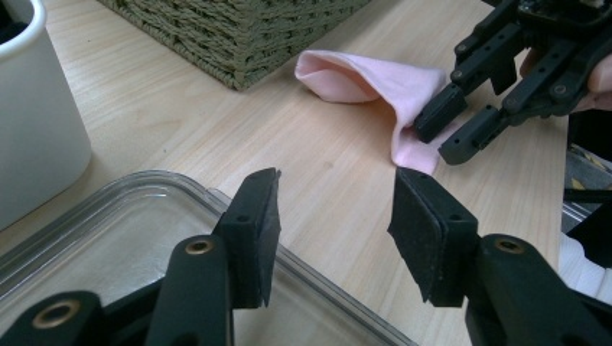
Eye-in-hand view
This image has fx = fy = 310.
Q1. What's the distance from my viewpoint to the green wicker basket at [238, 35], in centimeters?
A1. 17.9

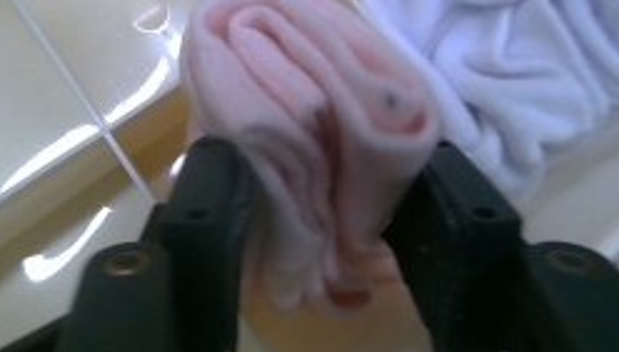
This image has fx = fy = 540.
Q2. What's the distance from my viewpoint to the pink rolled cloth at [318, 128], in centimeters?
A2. 8.2

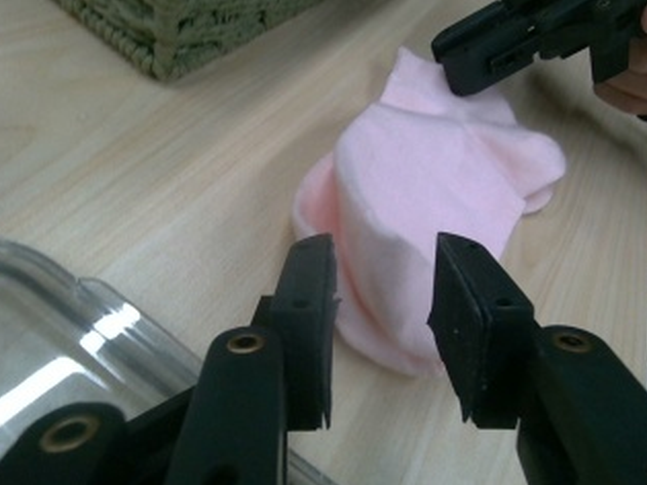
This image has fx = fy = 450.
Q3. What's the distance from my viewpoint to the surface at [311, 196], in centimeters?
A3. 15.1

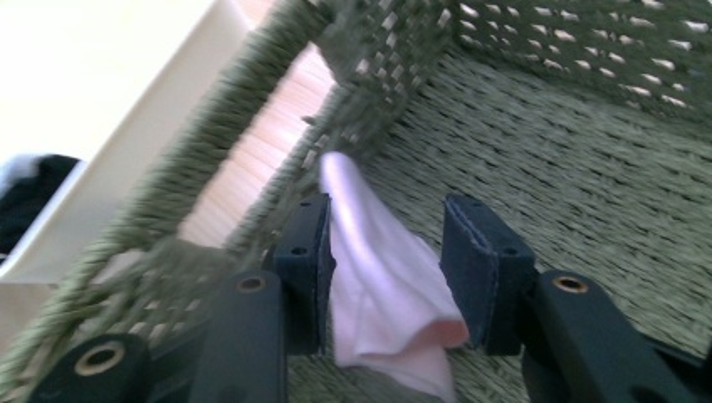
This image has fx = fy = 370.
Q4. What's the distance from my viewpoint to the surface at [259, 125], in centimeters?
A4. 24.3

